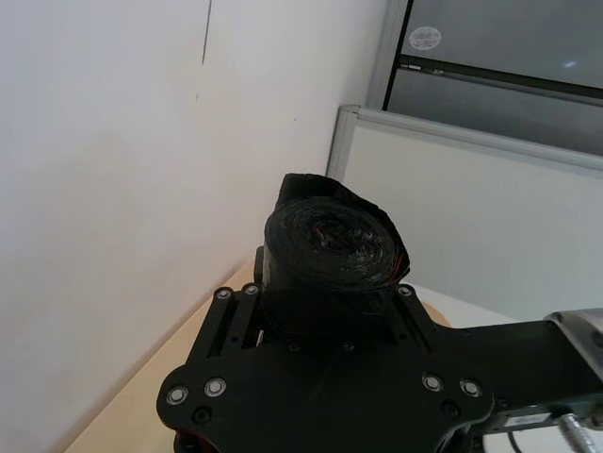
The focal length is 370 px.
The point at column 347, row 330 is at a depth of 127 millimetres.
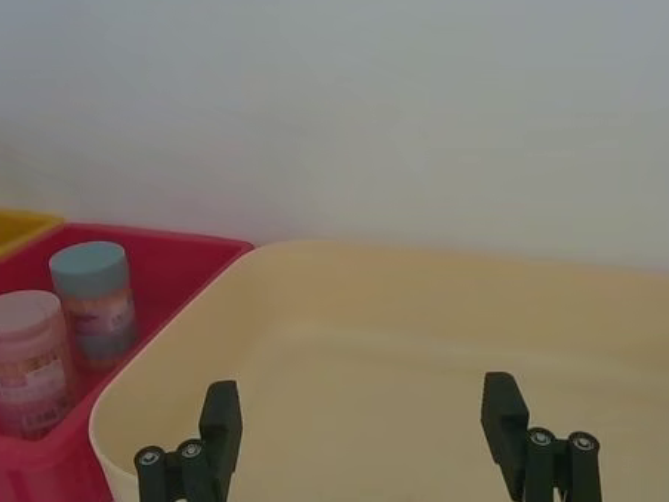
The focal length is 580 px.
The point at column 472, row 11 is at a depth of 367 millimetres.
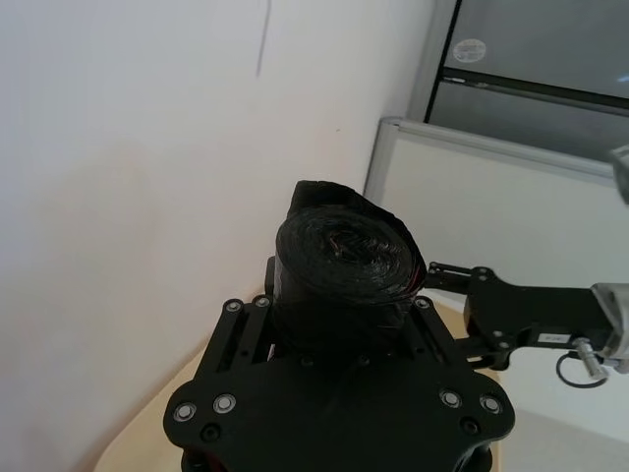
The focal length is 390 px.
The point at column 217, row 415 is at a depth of 98 millimetres.
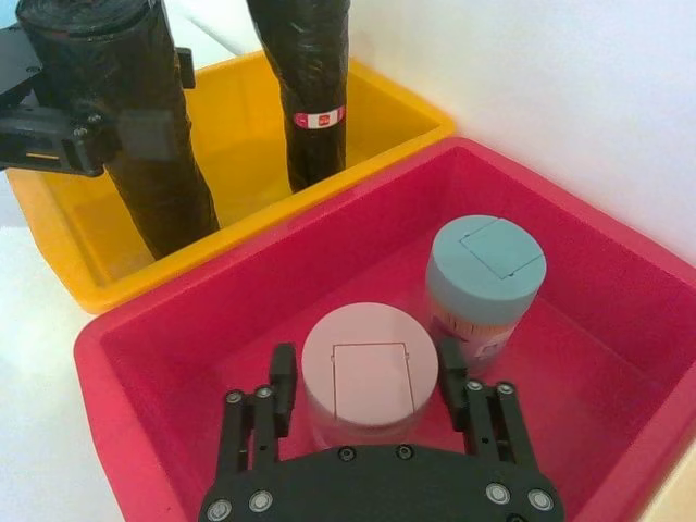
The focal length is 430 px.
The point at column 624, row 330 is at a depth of 231 millimetres.
